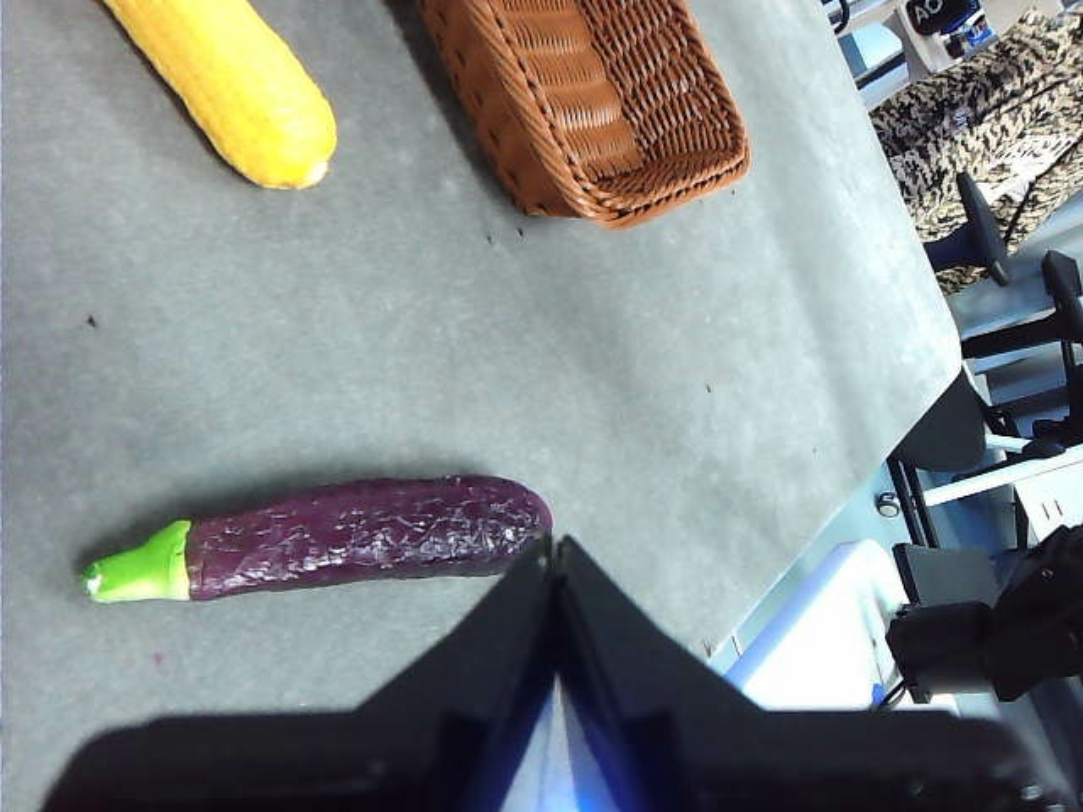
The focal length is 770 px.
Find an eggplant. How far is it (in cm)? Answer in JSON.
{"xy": [364, 535], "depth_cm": 26.1}
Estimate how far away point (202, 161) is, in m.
0.298
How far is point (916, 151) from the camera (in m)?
1.630
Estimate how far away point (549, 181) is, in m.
0.365
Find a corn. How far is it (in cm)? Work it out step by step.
Position in the image: (239, 87)
Opposite edges: (187, 108), (280, 38)
Apparent span = √((280 - 187)² + (108 - 38)²) = 116 px
True span ≈ 4.3 cm
Depth = focal length · true span / apparent span = 770 · 4.3 / 116 = 28.5 cm
